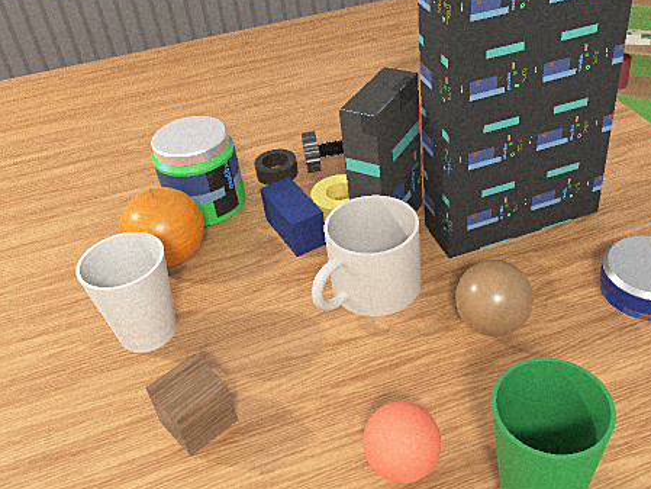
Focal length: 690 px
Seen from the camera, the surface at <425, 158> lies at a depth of 670 mm.
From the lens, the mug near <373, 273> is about 609 mm away.
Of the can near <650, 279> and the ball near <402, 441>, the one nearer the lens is the ball.
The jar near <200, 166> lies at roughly 723 mm from the camera.
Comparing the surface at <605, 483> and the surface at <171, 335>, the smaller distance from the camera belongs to the surface at <605, 483>.
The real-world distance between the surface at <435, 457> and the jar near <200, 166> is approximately 387 mm.
